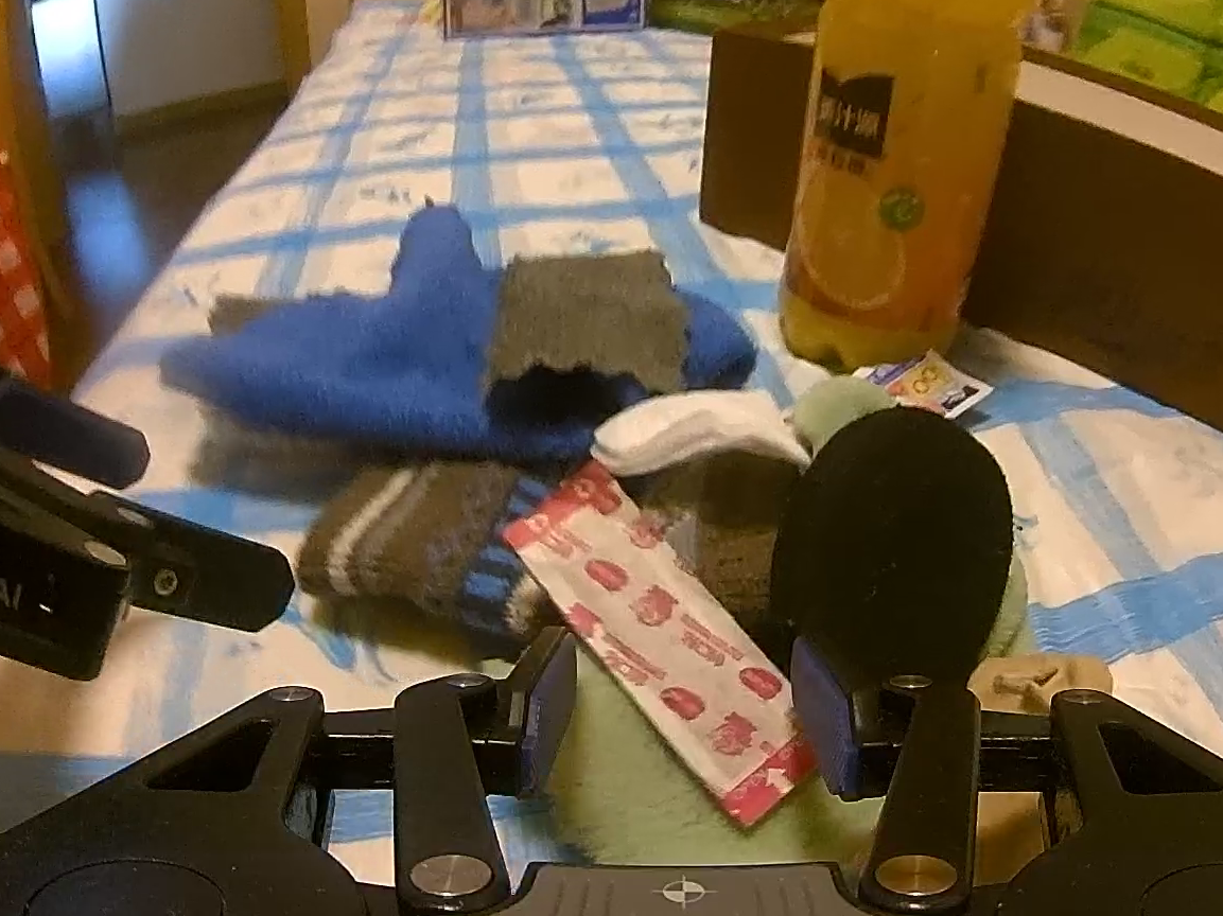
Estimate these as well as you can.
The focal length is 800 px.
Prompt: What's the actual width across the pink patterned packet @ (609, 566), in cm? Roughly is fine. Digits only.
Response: 3

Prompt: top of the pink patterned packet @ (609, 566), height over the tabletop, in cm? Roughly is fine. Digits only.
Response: 5

